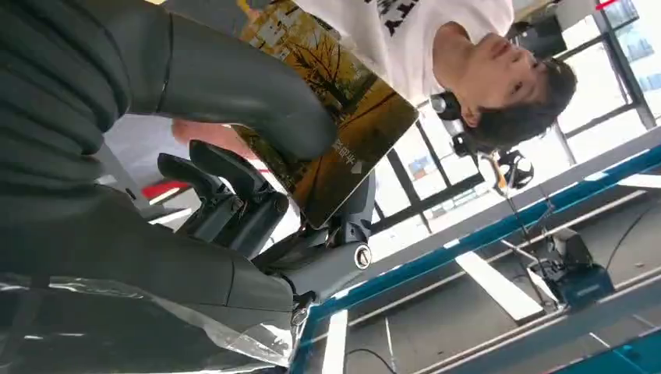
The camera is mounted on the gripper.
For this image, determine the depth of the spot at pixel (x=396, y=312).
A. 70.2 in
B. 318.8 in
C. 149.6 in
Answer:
C. 149.6 in
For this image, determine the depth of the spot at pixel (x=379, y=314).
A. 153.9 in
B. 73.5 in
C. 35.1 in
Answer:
A. 153.9 in
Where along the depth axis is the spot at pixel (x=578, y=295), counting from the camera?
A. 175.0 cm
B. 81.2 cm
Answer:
A. 175.0 cm
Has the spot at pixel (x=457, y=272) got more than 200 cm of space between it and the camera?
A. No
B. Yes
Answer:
B. Yes
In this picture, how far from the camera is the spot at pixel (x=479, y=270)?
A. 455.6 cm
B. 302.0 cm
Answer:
B. 302.0 cm
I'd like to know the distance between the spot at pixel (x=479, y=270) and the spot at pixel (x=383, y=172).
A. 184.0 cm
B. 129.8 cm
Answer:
A. 184.0 cm
